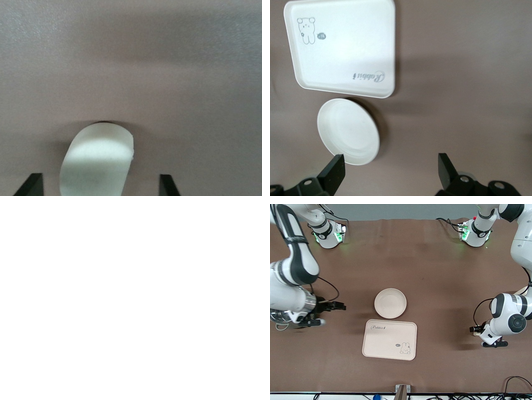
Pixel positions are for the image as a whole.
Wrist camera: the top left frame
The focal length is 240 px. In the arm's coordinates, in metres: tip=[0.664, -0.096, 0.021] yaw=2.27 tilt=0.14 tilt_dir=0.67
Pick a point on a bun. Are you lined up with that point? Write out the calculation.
Bun: at (94, 180)
Spot straight below the gripper: (100, 192)
Error right in the image ~ -0.002 m
Error up in the image ~ 0.016 m
Image right, in the arm's axes = (cos(yaw), sin(yaw)) = (cos(2.27), sin(2.27)) = (-0.644, 0.765)
Image up, in the arm's axes = (-sin(yaw), cos(yaw)) = (-0.765, -0.644)
Move = error right * image right + error up * image up = -0.002 * (-0.644, 0.765) + 0.016 * (-0.765, -0.644) = (-0.011, -0.012) m
Goal = tip + move = (0.664, -0.096) + (-0.011, -0.012) = (0.653, -0.108) m
Length of the move = sqrt((-0.011)**2 + (-0.012)**2) = 0.016 m
Lined up (within 0.02 m)? 0.016 < 0.02, so yes
